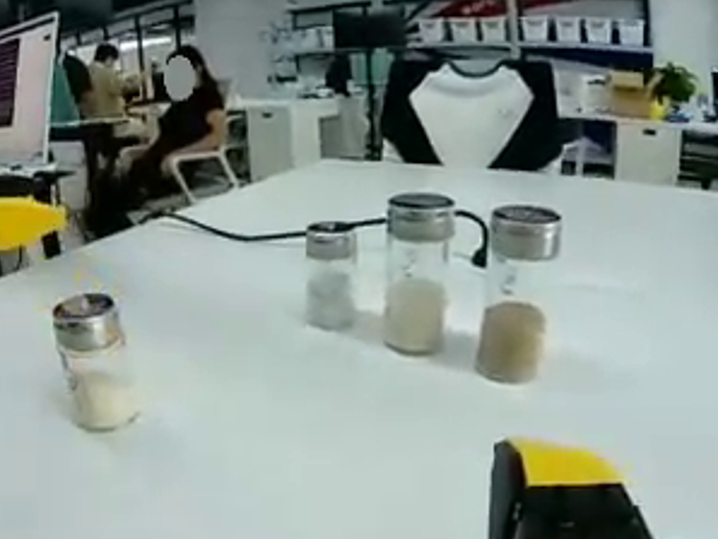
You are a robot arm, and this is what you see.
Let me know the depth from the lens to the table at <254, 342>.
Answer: Roughly 0.435 m.
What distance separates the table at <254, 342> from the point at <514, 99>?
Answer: Looks like 1.003 m.
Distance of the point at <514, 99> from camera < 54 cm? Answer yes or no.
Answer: no
